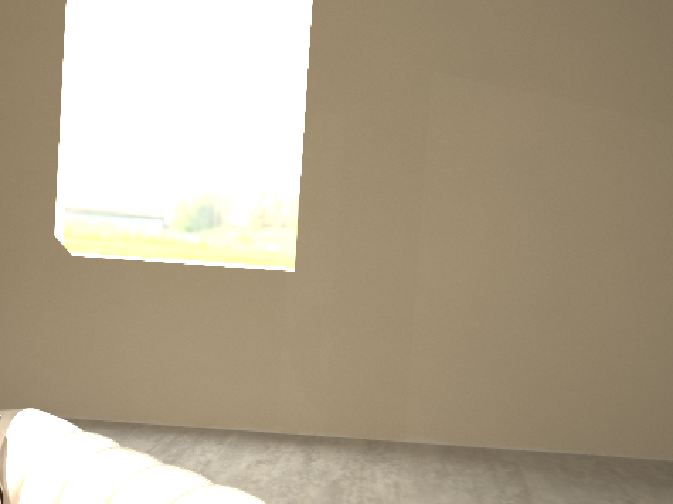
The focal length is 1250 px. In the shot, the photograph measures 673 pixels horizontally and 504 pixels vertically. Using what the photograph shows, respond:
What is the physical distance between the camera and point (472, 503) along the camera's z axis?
12.4ft

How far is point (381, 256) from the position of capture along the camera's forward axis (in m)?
4.62

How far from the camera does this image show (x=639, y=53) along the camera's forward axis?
458 centimetres

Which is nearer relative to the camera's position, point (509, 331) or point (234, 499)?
point (234, 499)

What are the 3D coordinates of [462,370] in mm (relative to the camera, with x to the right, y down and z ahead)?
(466, 438, 4640)

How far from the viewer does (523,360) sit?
4.64m

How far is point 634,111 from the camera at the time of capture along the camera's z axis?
4593mm

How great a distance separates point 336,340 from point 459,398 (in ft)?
1.66

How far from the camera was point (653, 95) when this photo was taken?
15.1 ft

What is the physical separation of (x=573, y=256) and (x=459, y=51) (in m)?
0.86

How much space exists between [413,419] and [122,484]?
313 centimetres

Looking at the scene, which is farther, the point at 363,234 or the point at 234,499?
the point at 363,234

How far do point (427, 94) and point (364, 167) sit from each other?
350mm

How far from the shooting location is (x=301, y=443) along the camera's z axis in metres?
4.49

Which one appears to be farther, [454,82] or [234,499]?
[454,82]

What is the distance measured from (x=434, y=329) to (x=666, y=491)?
1.02m

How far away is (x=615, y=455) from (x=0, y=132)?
2.56 meters

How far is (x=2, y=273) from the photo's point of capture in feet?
15.2

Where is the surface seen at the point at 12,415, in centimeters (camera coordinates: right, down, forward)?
(-49, 25, 187)

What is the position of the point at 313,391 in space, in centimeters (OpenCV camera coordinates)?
(-8, 52, 465)

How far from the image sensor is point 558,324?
182 inches
